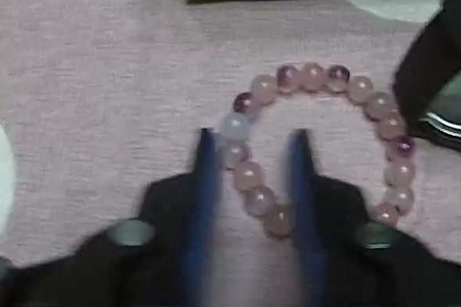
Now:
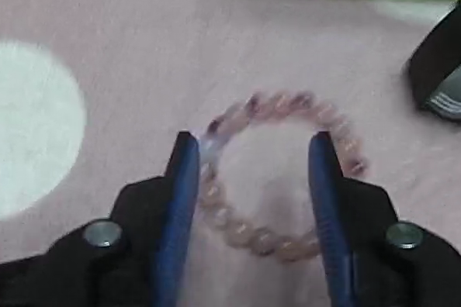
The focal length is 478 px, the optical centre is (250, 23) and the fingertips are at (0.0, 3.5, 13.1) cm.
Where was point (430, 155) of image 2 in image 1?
[429, 192]
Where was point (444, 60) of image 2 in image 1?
[436, 63]
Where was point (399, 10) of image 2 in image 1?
[384, 14]
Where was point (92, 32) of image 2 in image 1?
[25, 71]
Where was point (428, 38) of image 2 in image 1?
[418, 41]
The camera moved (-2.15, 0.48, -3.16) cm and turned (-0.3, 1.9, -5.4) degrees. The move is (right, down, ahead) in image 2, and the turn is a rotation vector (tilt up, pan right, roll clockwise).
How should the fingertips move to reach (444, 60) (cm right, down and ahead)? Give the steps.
Same point in image 1: (436, 63)
Lens distortion: too large to triangulate
Depth by eye ≈ 14.9 cm
Right of the camera ≈ 6.4 cm
Down from the camera ≈ 1.2 cm
Offset = (right, down, depth) − fingertips = (6.4, 1.2, 14.9) − (0.0, 3.5, 13.1) = (6.4, -2.3, 1.8) cm
Between the fingers? no
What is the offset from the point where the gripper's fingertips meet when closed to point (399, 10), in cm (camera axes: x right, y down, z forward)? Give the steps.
Same point in image 1: (384, 14)
Lens distortion: small
With the camera's turn undone = (384, 14) rotated by (0.3, -1.9, 5.4) degrees = (367, 23)
Disparity in x = 367 − 399 = -32 px
Pixels from centre = 367 − 250 = 117 px
Depth = (focal length × move right − pixels from centre × move ahead) ÷ disparity = (478 × (-2.15) − 117 × (-3.16)) ÷ (-32) = (-1027.7 − (-369.72)) ÷ (-32) = -657.98 ÷ (-32) = 20.6 cm
Right of the camera ≈ 6.6 cm
Down from the camera ≈ -0.6 cm
Offset = (right, down, depth) − fingertips = (6.6, -0.6, 20.6) − (0.0, 3.5, 13.1) = (6.6, -4.1, 7.5) cm
Between the fingers? no
